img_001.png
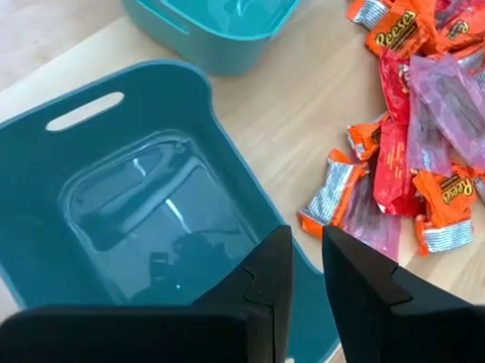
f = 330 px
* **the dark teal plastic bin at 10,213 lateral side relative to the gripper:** left
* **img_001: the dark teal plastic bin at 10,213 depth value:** 0.19 m
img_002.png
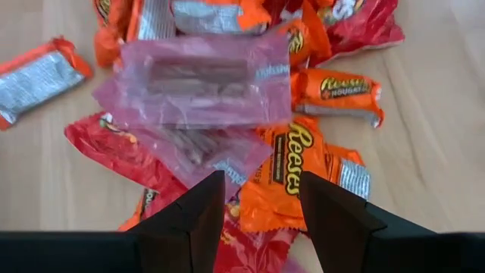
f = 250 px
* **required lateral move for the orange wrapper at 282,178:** right
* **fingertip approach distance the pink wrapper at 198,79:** 0.06 m
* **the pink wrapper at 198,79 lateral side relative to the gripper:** left
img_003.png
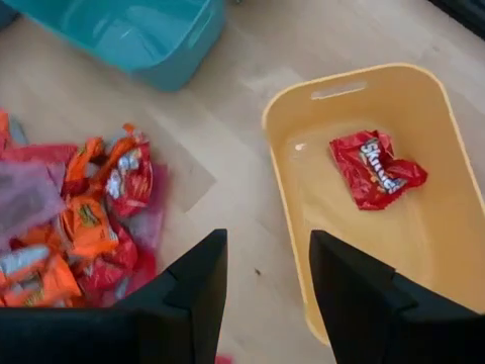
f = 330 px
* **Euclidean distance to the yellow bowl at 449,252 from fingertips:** 0.24 m
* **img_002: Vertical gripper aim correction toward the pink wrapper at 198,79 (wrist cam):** up
